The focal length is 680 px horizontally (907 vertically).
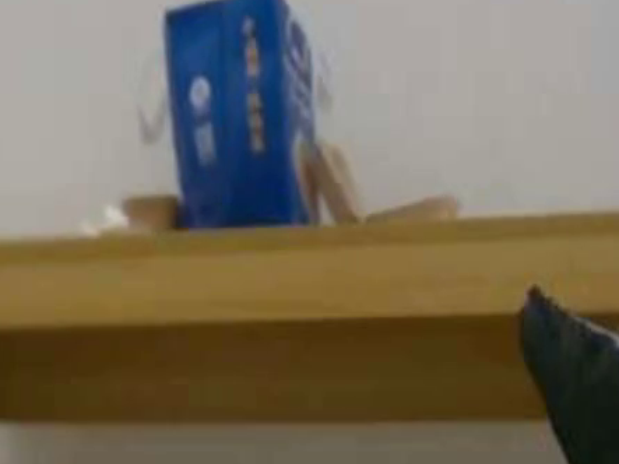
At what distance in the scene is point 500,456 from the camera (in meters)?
1.485

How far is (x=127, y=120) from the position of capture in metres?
1.608

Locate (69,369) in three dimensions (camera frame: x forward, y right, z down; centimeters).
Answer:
(140.1, -51.8, 22.0)

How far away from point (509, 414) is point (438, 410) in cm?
13.5

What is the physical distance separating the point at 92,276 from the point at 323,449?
25.00 inches

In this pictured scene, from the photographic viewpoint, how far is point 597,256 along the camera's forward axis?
41.69 inches

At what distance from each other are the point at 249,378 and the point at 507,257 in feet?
1.827

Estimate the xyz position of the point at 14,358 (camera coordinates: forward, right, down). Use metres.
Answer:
(1.393, -0.640, 0.202)

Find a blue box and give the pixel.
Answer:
[238,106]

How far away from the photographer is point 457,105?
5.347ft

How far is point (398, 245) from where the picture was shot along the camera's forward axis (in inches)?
43.17

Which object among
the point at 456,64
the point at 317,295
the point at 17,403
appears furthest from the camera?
the point at 456,64

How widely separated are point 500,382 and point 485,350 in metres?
0.055

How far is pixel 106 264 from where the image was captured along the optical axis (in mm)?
1076

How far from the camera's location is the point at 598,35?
1.655 m

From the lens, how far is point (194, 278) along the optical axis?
3.542 feet

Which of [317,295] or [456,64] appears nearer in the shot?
[317,295]

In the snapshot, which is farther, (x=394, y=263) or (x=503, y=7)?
(x=503, y=7)
